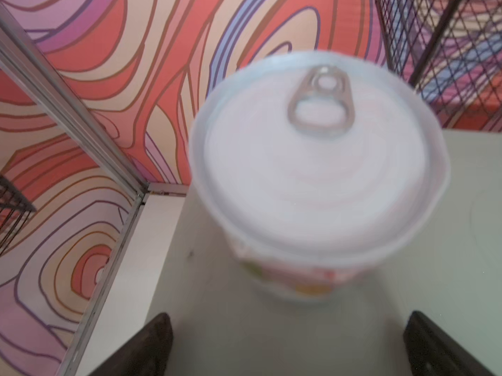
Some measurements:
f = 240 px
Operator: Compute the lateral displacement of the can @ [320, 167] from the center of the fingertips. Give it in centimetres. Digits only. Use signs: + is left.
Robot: -1.1
